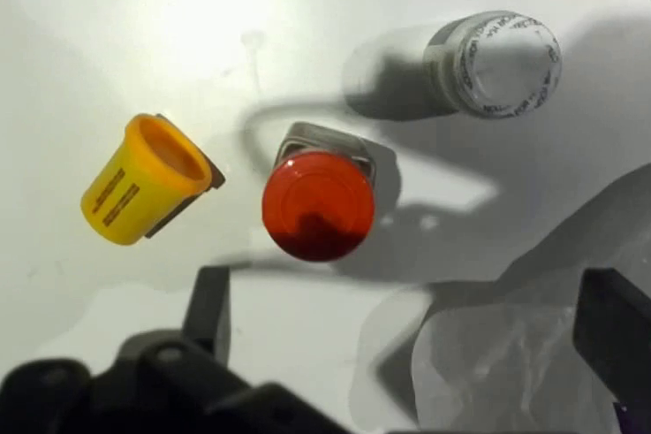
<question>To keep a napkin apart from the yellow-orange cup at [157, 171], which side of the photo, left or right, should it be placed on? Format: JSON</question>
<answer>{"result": "right"}</answer>
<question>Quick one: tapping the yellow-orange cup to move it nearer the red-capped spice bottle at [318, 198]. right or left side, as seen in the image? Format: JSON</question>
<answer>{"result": "left"}</answer>
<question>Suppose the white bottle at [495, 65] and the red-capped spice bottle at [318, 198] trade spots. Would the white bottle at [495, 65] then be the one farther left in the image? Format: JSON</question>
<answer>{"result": "yes"}</answer>
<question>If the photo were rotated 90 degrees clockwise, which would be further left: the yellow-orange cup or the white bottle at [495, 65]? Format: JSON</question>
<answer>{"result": "the yellow-orange cup"}</answer>
